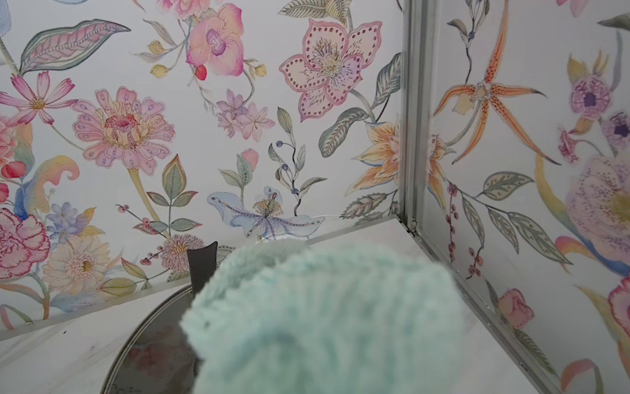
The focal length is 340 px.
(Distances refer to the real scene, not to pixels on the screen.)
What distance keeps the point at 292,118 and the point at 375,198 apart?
25.2 centimetres

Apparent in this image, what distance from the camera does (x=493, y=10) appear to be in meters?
0.44

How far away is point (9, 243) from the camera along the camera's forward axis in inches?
21.12

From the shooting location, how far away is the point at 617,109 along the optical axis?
0.34 m

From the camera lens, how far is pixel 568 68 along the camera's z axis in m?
0.38

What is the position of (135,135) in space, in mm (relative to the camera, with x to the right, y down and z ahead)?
(-295, -94, 523)

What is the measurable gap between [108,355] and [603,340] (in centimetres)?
66.9

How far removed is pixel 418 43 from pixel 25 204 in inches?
27.21

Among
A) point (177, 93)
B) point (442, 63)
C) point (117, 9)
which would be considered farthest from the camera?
point (442, 63)

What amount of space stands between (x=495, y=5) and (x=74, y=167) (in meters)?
0.64

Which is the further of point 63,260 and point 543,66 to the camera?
point 63,260

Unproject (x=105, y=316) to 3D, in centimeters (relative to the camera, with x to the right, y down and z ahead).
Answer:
(-38.9, 20.6, 59.0)

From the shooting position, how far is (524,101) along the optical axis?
435mm

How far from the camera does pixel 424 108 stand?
2.014 ft

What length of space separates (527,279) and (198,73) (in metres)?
0.54

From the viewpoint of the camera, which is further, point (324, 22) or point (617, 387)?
point (324, 22)

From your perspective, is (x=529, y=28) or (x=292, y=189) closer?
(x=529, y=28)

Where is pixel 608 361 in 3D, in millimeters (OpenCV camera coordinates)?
(315, 166, 425)

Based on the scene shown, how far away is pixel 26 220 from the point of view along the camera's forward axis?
20.74 inches

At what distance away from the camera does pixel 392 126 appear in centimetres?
65.6

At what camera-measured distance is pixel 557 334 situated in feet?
1.58

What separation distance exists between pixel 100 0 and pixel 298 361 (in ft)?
1.75

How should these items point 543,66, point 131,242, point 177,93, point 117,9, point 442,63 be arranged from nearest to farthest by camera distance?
point 543,66
point 117,9
point 177,93
point 442,63
point 131,242
